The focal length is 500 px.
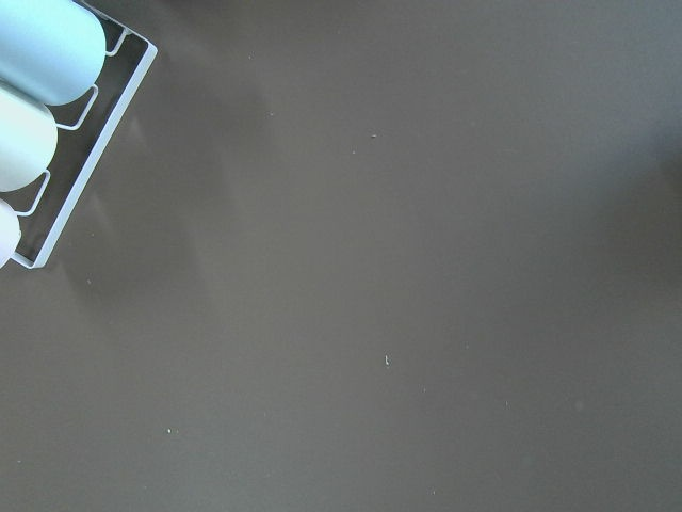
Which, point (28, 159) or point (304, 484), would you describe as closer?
point (28, 159)

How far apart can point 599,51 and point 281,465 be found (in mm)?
445

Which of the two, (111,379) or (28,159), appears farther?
(111,379)

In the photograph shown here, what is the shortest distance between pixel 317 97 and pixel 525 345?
27.7 cm

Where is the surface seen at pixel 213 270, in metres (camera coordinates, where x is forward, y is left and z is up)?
(0.441, 0.114, -0.010)

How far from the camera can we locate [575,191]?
413mm

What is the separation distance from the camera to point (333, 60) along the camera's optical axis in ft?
1.389

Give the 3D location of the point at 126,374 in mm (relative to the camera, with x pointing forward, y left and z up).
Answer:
(452, 196, -106)

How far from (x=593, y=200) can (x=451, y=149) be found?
0.408 feet

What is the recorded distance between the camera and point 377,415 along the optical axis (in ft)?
1.429

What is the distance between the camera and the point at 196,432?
0.450 meters

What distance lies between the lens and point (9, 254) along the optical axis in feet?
1.230

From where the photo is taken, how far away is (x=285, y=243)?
1.426 ft

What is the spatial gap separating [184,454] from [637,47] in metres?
0.524

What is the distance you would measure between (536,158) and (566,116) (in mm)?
41

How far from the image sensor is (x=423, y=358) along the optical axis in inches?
16.93

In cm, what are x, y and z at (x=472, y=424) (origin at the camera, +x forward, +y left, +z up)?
(42.9, -11.3, -14.3)

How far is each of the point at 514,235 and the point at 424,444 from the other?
197 mm

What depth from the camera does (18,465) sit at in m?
0.465

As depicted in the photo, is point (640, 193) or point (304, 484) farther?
point (304, 484)

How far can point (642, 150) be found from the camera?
40.7 cm
